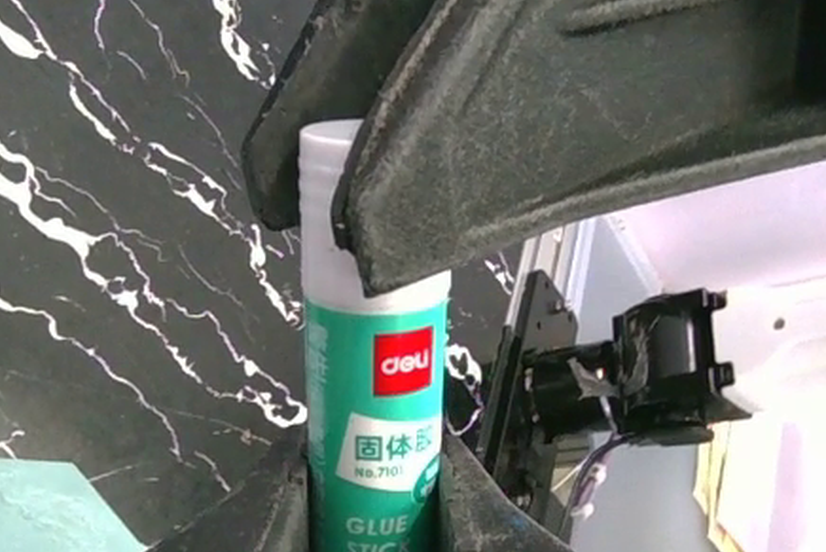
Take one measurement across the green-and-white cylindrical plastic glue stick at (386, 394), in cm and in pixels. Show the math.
Actual size ≈ 2.0 cm
Endpoints: (307, 396), (441, 393)
Size in pixels = sqrt((441 - 307)^2 + (396 - 393)^2) = 134 px
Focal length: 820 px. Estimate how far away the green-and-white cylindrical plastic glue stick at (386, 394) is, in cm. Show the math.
Distance = focal length * actual size / size in pixels = 820 * 2.0 / 134 = 12.2 cm
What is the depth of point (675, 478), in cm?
79.5
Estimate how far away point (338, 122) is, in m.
0.105
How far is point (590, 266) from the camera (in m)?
0.721
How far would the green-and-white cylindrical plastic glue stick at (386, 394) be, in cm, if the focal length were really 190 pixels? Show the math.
Distance = focal length * actual size / size in pixels = 190 * 2.0 / 134 = 2.8 cm
